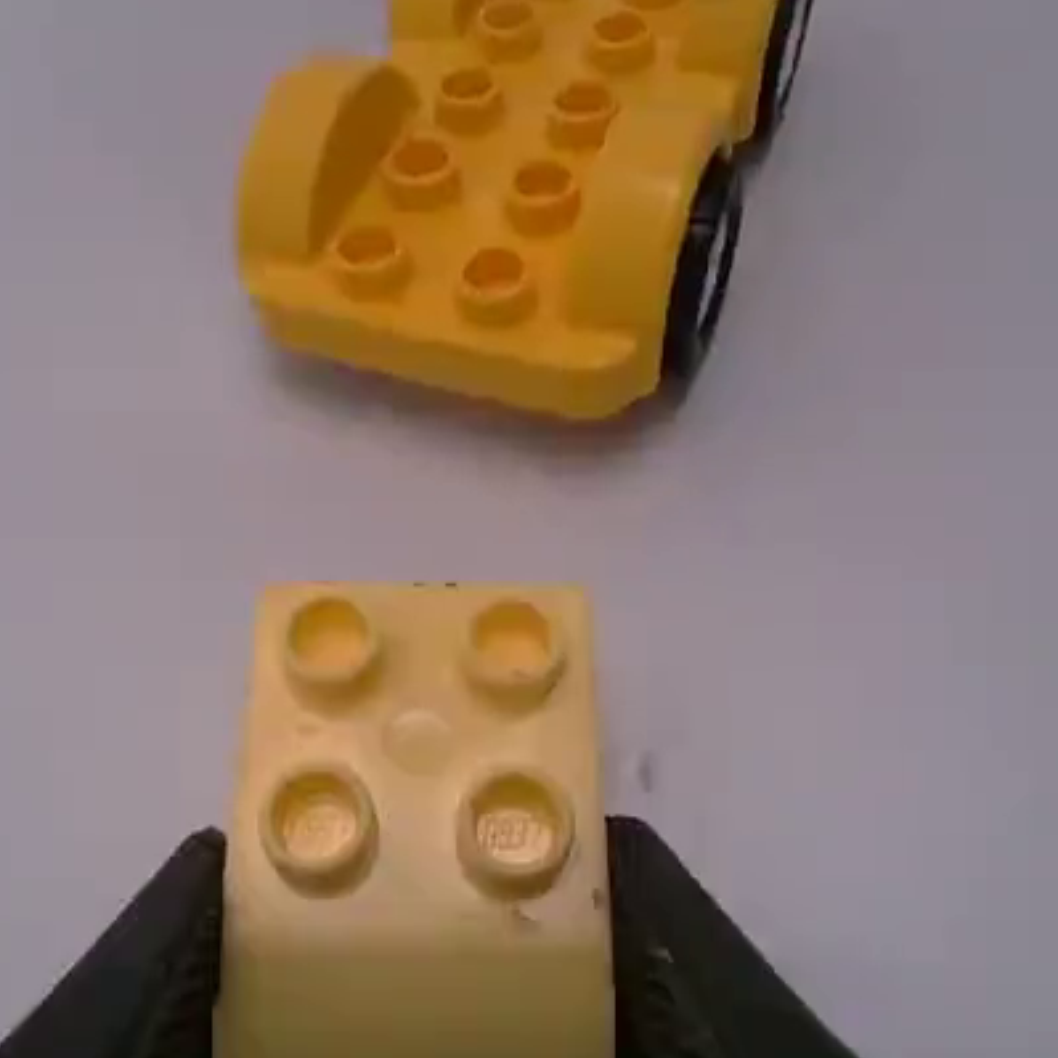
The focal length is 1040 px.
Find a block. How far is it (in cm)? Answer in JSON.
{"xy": [420, 879], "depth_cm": 8.1}
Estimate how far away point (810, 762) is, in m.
0.108
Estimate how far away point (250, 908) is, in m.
0.080
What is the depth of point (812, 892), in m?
0.101
